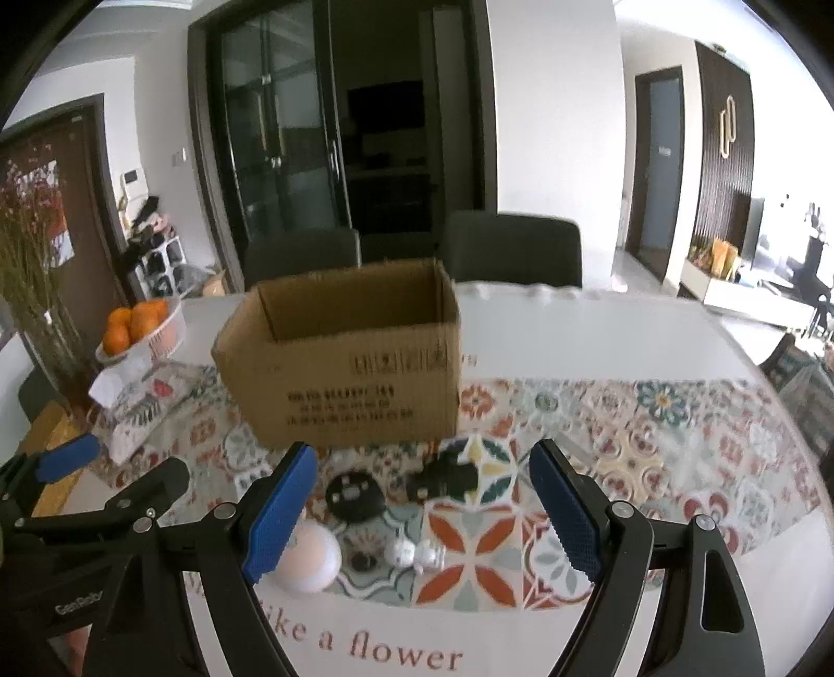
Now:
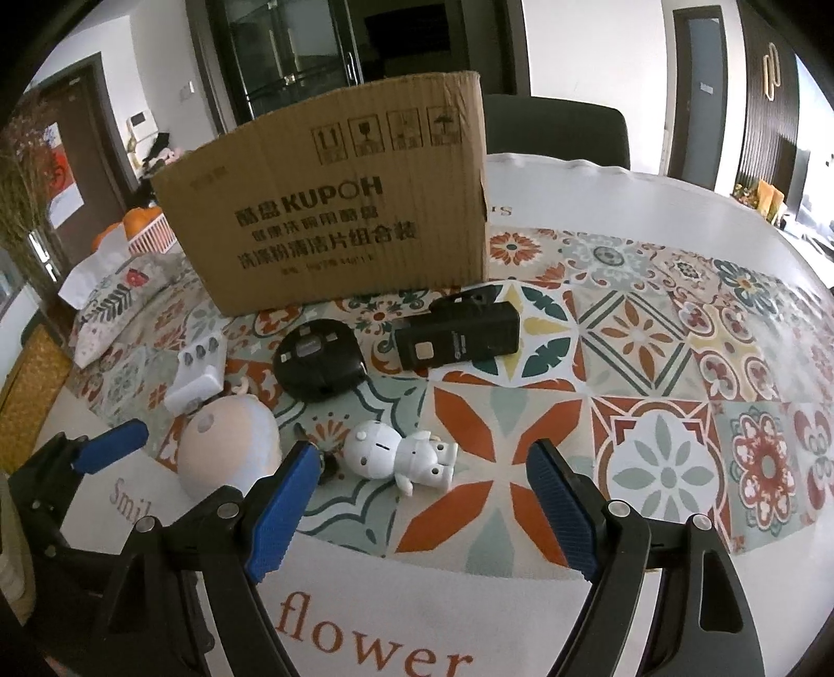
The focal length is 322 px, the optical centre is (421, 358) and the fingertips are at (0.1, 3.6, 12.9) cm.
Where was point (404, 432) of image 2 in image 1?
[415, 540]
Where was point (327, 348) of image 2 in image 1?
[363, 492]
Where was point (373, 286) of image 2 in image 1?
[381, 439]
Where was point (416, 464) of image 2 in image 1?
[424, 559]
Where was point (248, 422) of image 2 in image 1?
[321, 543]
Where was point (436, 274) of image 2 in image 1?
[424, 434]
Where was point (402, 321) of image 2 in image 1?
[407, 476]
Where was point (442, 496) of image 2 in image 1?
[438, 573]
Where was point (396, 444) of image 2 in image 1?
[413, 549]
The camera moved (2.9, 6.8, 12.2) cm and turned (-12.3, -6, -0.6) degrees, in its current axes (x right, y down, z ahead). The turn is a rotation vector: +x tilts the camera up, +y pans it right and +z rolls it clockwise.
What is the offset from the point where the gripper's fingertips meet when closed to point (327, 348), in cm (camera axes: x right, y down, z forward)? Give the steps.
Same point in image 1: (363, 492)
Lens distortion: small
Without the rotation = (363, 492) rotated by (12.3, 6, 0.6) degrees = (399, 415)
Disparity in x = 399 - 327 = 72 px
Pixels from centre = 399 - 421 = -22 px
Depth = (focal length × move right - pixels from centre × move ahead) / disparity = (322 × 2.9 - (-22) × 12.2) / 72 = (933.8 - (-268.4)) / 72 = 1202.2 / 72 = 16.7 cm
Right of the camera = (x - centre x) × depth / focal length = (327 - 421) × 16.7 / 322 = -4.9 cm
Down from the camera = (y - centre y) × depth / focal length = (348 - 358) × 16.7 / 322 = -0.5 cm
From the fingertips = (right, down, depth) - fingertips = (-4.9, -0.5, 16.7) - (0.1, 3.6, 12.9) = (-5.0, -4.1, 3.8) cm
Between the fingers? no
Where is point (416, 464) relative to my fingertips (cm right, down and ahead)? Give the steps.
Same point in image 1: (424, 559)
Lens distortion: noticeable, but triangulation still works here
Without the rotation = (424, 559) rotated by (12.3, 6, 0.6) degrees = (454, 474)
Disparity in x = 454 - 416 = 38 px
Pixels from centre = 454 - 421 = 33 px
Depth = (focal length × move right - pixels from centre × move ahead) / disparity = (322 × 2.9 - 33 × 12.2) / 38 = (933.8 - 402.6) / 38 = 531.2 / 38 = 14.0 cm
Right of the camera ≈ -0.3 cm
Down from the camera ≈ 4.8 cm
From the fingertips = (right, down, depth) - fingertips = (-0.3, 4.8, 14.0) - (0.1, 3.6, 12.9) = (-0.4, 1.2, 1.1) cm
Between the fingers? maybe
